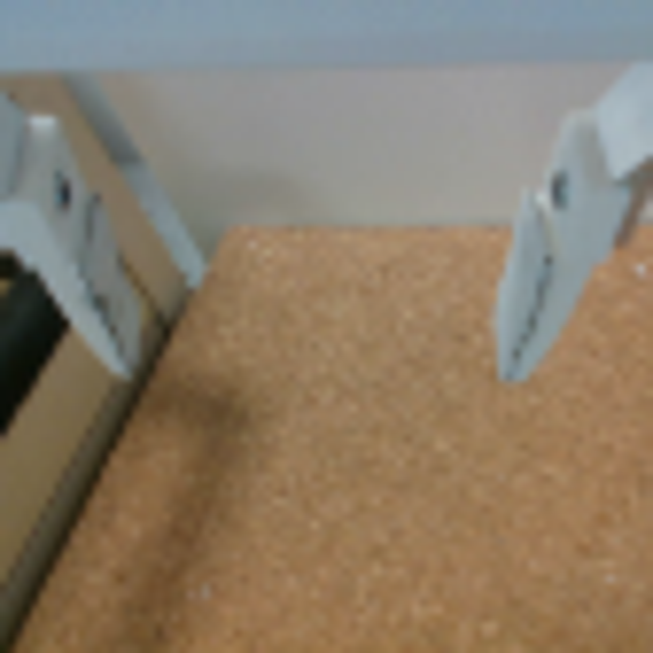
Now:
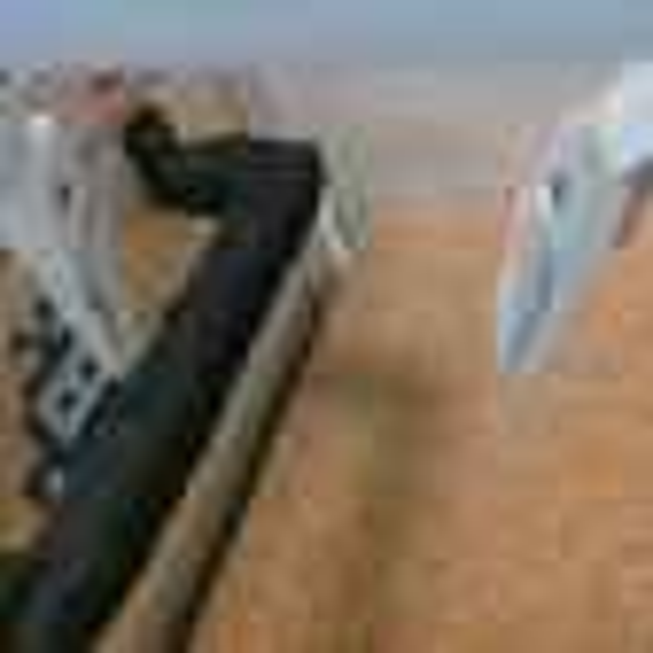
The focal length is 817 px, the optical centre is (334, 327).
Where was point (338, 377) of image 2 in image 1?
[171, 399]
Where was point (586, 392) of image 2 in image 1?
[366, 415]
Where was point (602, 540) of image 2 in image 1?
[352, 545]
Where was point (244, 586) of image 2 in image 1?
[67, 588]
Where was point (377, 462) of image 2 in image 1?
[189, 477]
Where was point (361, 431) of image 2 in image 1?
[182, 449]
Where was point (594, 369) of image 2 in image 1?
[376, 394]
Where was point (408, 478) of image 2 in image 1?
[212, 491]
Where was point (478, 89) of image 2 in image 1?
[297, 139]
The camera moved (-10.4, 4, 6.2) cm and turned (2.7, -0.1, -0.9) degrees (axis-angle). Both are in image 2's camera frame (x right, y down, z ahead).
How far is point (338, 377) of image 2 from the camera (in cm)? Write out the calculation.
Same point in image 1: (171, 399)
Lens distortion: small
With the camera's turn undone = (171, 399) rotated by (-2.7, 0.1, 0.9) degrees = (170, 435)
Parallax in x = 170 − 338 = -168 px
Pixels from centre = 170 − 334 = -164 px
Depth = (focal length × move right − pixels from centre × move ahead) ÷ parallax = (817 × (-10.4) − (-164) × 6.2) ÷ (-168) = (-8496.8 − (-1016.8)) ÷ (-168) = -7480 ÷ (-168) = 44.5 cm
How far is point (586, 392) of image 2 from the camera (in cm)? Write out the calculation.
Same point in image 1: (366, 415)
Lens distortion: small
With the camera's turn undone = (366, 415) rotated by (-2.7, 0.1, 0.9) degrees = (366, 455)
Parallax in x = 366 − 586 = -220 px
Pixels from centre = 366 − 334 = 32 px
Depth = (focal length × move right − pixels from centre × move ahead) ÷ parallax = (817 × (-10.4) − 32 × 6.2) ÷ (-220) = (-8496.8 − 198.4) ÷ (-220) = -8695.2 ÷ (-220) = 39.5 cm
